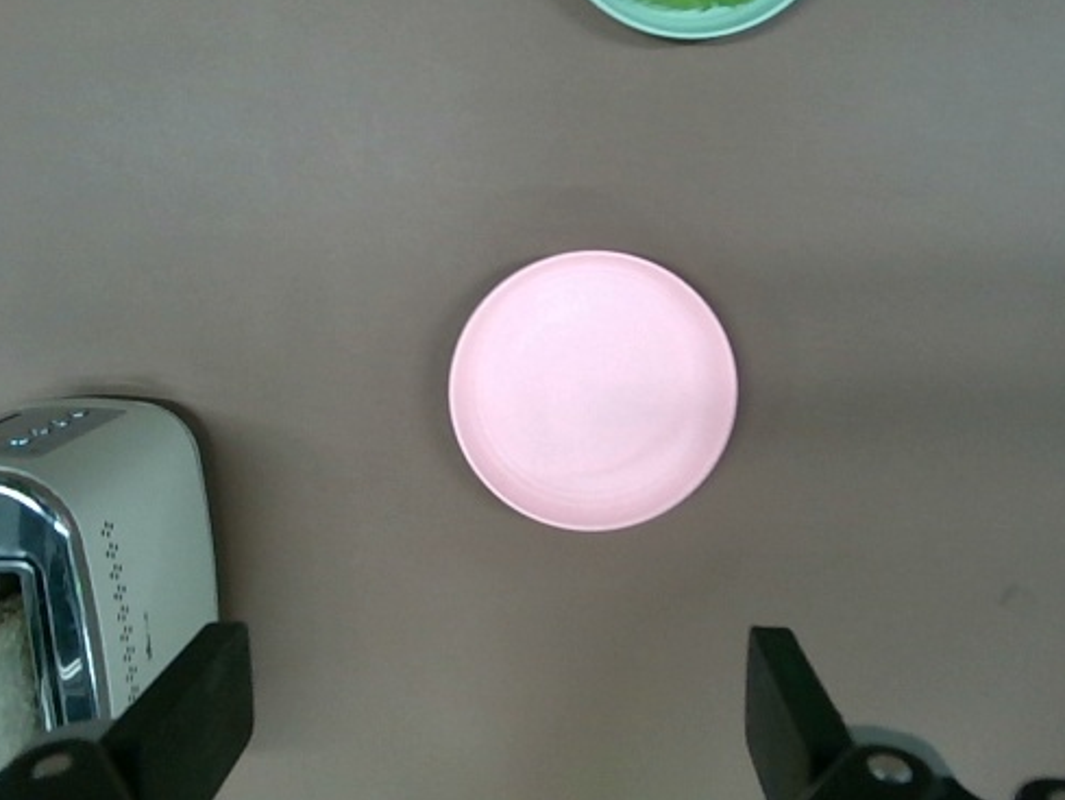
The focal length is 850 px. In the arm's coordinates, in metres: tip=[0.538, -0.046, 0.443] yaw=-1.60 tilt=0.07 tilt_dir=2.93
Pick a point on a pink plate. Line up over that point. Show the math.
Pink plate: at (595, 376)
Going straight down, the gripper lands at: (544, 350)
Gap right in the picture ≈ 0.036 m
Gap up in the picture ≈ -0.019 m
Picture right, in the arm's axes = (cos(yaw), sin(yaw)) = (cos(-1.60), sin(-1.60)) = (-0.029, -1.000)
Picture up, in the arm's axes = (-sin(yaw), cos(yaw)) = (1.000, -0.029)
Move = gap right × picture right + gap up × picture up = 0.036 × (-0.029, -1.000) + (-0.019) × (1.000, -0.029) = (-0.020, -0.035) m
New position = tip + move = (0.538, -0.046) + (-0.020, -0.035) = (0.518, -0.081) m
Distance to move = √((-0.020)² + (-0.035)²) = 0.040 m
Lined up already (within 0.02 m)? 0.040 ≥ 0.02, so no
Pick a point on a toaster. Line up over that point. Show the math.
Toaster: at (62, 506)
Going straight down, the gripper lands at: (544, 350)
Gap right in the picture ≈ -0.263 m
Gap up in the picture ≈ -0.060 m
Picture right, in the arm's axes = (cos(yaw), sin(yaw)) = (cos(-1.60), sin(-1.60)) = (-0.029, -1.000)
Picture up, in the arm's axes = (-sin(yaw), cos(yaw)) = (1.000, -0.029)
Move = gap right × picture right + gap up × picture up = -0.263 × (-0.029, -1.000) + (-0.060) × (1.000, -0.029) = (-0.052, 0.265) m
New position = tip + move = (0.538, -0.046) + (-0.052, 0.265) = (0.486, 0.219) m
Distance to move = √((-0.052)² + 0.265²) = 0.270 m
Lined up already (within 0.02 m)? 0.270 ≥ 0.02, so no
